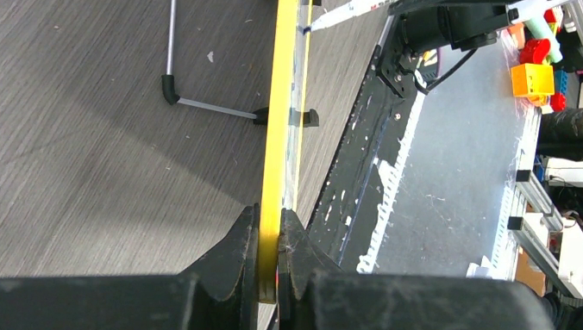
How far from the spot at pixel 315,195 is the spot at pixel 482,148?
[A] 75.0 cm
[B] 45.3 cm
B
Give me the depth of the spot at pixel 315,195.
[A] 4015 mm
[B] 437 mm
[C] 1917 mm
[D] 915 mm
B
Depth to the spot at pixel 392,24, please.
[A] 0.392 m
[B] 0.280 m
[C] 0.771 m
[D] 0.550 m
D
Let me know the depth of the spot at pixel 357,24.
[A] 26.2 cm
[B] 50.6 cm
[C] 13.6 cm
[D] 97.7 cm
B
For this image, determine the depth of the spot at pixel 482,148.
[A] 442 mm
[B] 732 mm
B
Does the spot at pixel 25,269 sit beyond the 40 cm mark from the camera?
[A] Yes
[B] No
B
